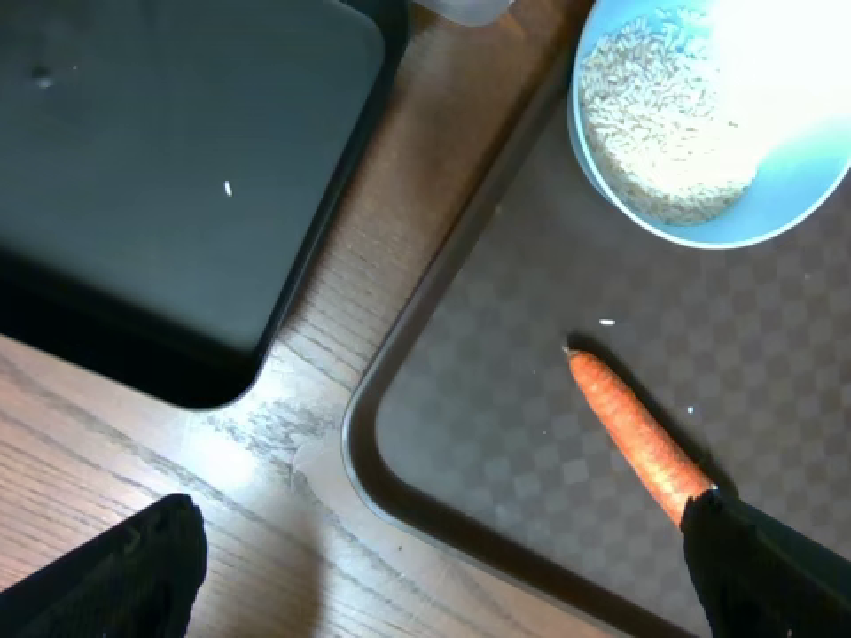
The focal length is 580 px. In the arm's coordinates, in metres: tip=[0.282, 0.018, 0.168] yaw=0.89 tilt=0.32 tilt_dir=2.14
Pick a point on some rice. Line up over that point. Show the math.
Rice: pixel (674, 158)
Spot straight below the gripper: (399, 337)
Gap right in the image ≈ 0.117 m
Gap up in the image ≈ 0.082 m
Image right, in the arm's axes = (cos(yaw), sin(yaw)) = (cos(0.89), sin(0.89)) = (0.629, 0.777)
Image up, in the arm's axes = (-sin(yaw), cos(yaw)) = (-0.777, 0.629)
Move = gap right × image right + gap up × image up = 0.117 × (0.629, 0.777) + 0.082 × (-0.777, 0.629) = (0.010, 0.142) m
Goal = tip + move = (0.282, 0.018) + (0.010, 0.142) = (0.292, 0.160) m
Distance to move = √(0.010² + 0.142²) = 0.142 m
Already lined up (within 0.02 m)? 0.142 ≥ 0.02, so no
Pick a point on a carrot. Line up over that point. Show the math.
Carrot: pixel (671, 475)
Spot straight below the gripper: (399, 337)
Gap right in the image ≈ 0.125 m
Gap up in the image ≈ -0.062 m
Image right, in the arm's axes = (cos(yaw), sin(yaw)) = (cos(0.89), sin(0.89)) = (0.629, 0.777)
Image up, in the arm's axes = (-sin(yaw), cos(yaw)) = (-0.777, 0.629)
Move = gap right × image right + gap up × image up = 0.125 × (0.629, 0.777) + (-0.062) × (-0.777, 0.629) = (0.127, 0.058) m
Goal = tip + move = (0.282, 0.018) + (0.127, 0.058) = (0.409, 0.076) m
Distance to move = √(0.127² + 0.058²) = 0.140 m
Already lined up (within 0.02 m)? 0.140 ≥ 0.02, so no
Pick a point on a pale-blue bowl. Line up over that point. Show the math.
Pale-blue bowl: pixel (800, 61)
Spot straight below the gripper: (399, 337)
Gap right in the image ≈ 0.166 m
Gap up in the image ≈ 0.122 m
Image right, in the arm's axes = (cos(yaw), sin(yaw)) = (cos(0.89), sin(0.89)) = (0.629, 0.777)
Image up, in the arm's axes = (-sin(yaw), cos(yaw)) = (-0.777, 0.629)
Move = gap right × image right + gap up × image up = 0.166 × (0.629, 0.777) + 0.122 × (-0.777, 0.629) = (0.010, 0.206) m
Goal = tip + move = (0.282, 0.018) + (0.010, 0.206) = (0.292, 0.224) m
Distance to move = √(0.010² + 0.206²) = 0.206 m
Already lined up (within 0.02 m)? 0.206 ≥ 0.02, so no
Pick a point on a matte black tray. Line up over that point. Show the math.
Matte black tray: pixel (804, 346)
Spot straight below the gripper: (399, 337)
Gap right in the image ≈ 0.201 m
Gap up in the image ≈ -0.005 m
Image right, in the arm's axes = (cos(yaw), sin(yaw)) = (cos(0.89), sin(0.89)) = (0.629, 0.777)
Image up, in the arm's axes = (-sin(yaw), cos(yaw)) = (-0.777, 0.629)
Move = gap right × image right + gap up × image up = 0.201 × (0.629, 0.777) + (-0.005) × (-0.777, 0.629) = (0.130, 0.153) m
Goal = tip + move = (0.282, 0.018) + (0.130, 0.153) = (0.412, 0.171) m
Distance to move = √(0.130² + 0.153²) = 0.201 m
Already lined up (within 0.02 m)? 0.201 ≥ 0.02, so no
